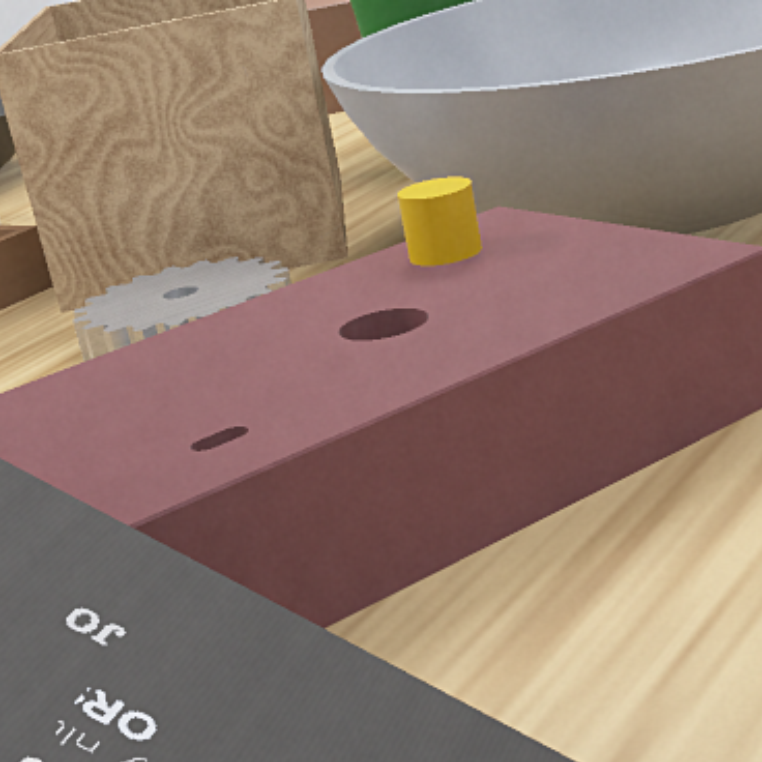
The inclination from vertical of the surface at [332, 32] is 0 deg.
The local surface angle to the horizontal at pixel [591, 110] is 70 deg.
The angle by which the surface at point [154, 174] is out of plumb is 0 deg.
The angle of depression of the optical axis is 19 deg.
